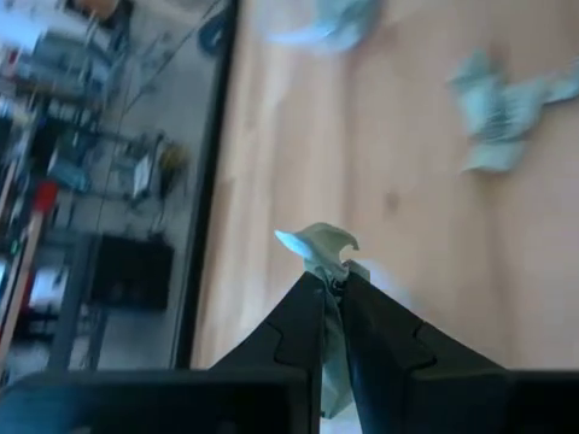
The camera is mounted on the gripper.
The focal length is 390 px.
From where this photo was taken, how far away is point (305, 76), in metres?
0.40m

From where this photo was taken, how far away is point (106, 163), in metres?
3.58m

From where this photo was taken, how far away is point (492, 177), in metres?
0.22m

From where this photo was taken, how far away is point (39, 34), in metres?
3.74m

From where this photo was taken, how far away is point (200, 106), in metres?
2.97m

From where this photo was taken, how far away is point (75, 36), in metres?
3.90m

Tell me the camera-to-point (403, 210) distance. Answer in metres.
0.26m

